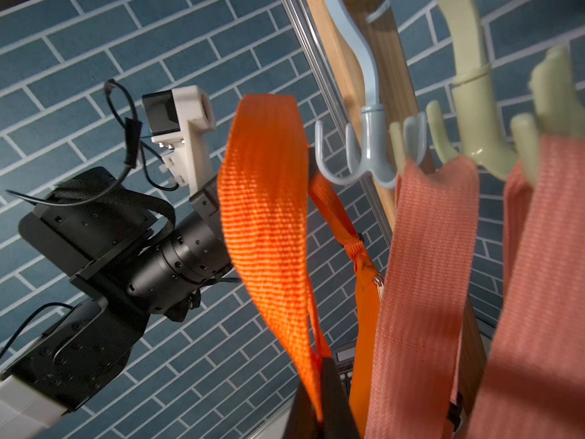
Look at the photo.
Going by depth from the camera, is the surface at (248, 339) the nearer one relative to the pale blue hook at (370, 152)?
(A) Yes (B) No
(B) No

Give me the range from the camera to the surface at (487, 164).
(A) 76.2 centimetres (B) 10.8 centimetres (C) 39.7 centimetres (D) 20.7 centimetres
(B) 10.8 centimetres

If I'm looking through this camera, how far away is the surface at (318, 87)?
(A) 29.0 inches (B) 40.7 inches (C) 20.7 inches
(C) 20.7 inches

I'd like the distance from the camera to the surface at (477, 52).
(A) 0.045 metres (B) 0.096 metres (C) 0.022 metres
(B) 0.096 metres

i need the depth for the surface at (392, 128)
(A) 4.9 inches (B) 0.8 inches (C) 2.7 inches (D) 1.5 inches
(A) 4.9 inches

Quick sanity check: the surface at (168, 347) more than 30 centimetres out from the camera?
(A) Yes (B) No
(A) Yes

